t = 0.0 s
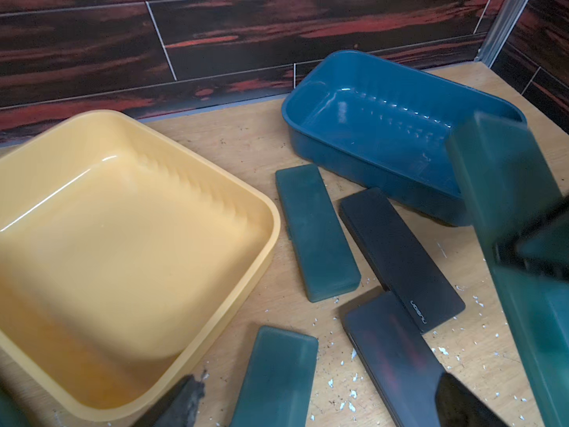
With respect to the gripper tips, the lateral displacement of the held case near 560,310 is 13 cm right.
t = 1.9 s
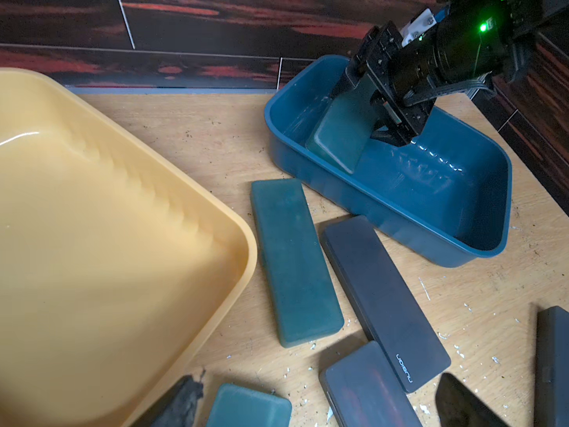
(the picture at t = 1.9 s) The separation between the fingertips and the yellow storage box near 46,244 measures 31 cm.
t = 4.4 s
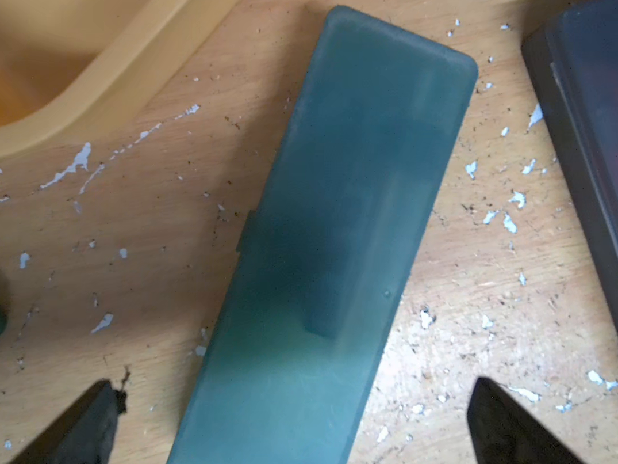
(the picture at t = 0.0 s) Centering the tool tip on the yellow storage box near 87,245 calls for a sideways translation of 28 cm left.
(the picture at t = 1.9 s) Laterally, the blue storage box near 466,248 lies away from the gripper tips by 18 cm right.
